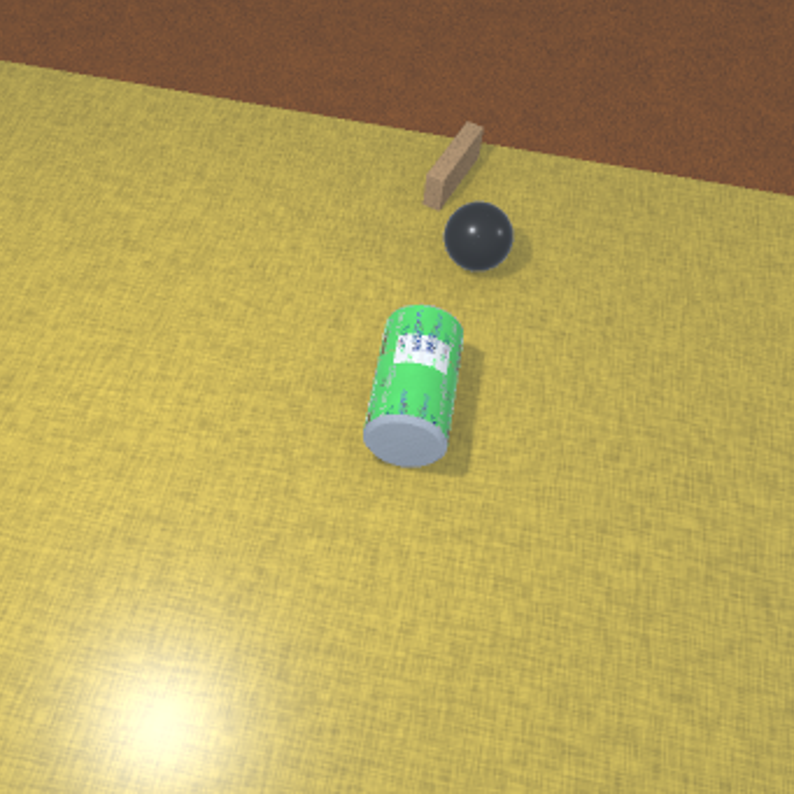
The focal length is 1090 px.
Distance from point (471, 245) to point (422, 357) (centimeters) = 15.6
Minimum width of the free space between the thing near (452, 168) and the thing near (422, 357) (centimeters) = 18.0
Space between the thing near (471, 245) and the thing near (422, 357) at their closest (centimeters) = 8.9
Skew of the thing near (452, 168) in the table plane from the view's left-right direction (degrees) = 63
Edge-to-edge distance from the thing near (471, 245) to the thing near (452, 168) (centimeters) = 4.0
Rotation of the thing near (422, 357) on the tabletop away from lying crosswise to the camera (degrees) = 81
